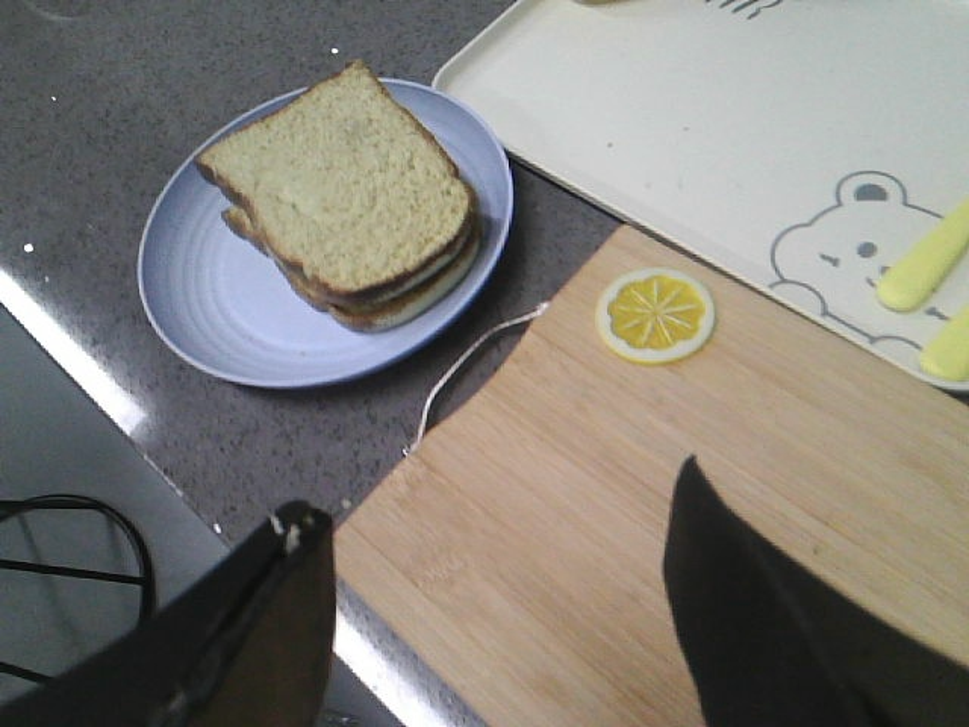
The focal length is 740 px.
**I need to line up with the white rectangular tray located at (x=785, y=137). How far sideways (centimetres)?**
right by 17.2

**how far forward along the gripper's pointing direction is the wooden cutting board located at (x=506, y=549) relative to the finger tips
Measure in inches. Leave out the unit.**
7.3

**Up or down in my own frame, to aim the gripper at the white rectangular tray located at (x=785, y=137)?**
up

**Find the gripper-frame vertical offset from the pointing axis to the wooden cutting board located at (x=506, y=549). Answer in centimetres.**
down by 13.2

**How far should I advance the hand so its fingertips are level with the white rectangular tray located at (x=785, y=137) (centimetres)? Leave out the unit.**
35.6

